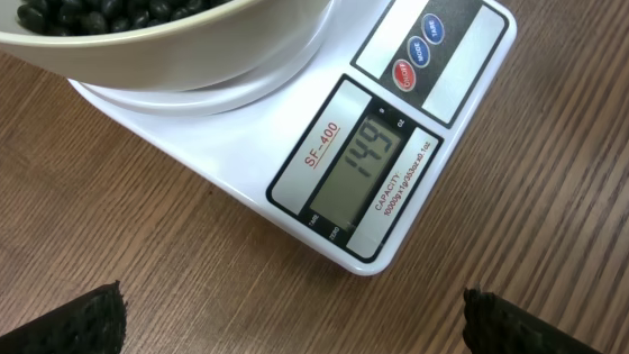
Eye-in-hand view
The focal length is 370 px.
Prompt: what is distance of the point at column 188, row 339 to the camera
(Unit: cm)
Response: ~16.5 centimeters

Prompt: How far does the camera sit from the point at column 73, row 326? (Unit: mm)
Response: ~73 millimeters

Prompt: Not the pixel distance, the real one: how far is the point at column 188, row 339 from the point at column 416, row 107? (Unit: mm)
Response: ~150 millimeters

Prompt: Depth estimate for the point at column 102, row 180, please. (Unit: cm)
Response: ~17.8 centimeters

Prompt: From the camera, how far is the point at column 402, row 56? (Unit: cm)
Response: ~17.3 centimeters

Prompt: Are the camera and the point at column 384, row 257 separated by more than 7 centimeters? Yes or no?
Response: yes

